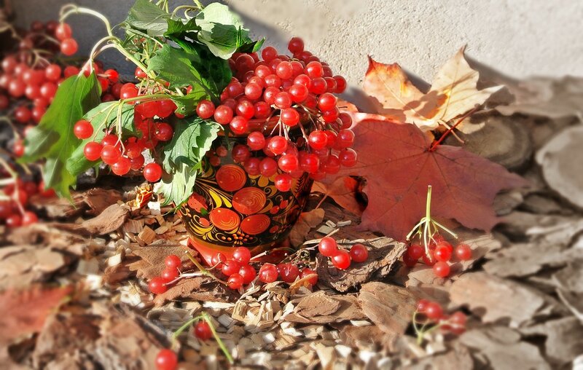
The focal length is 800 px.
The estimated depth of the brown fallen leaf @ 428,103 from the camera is 50.0 cm.
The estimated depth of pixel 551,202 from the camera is 34.1 cm.
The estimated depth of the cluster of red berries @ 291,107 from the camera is 39.6 cm.
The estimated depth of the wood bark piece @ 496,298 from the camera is 33.8 cm.
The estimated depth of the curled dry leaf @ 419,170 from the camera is 47.0 cm.
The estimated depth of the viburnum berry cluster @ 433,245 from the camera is 43.2 cm.
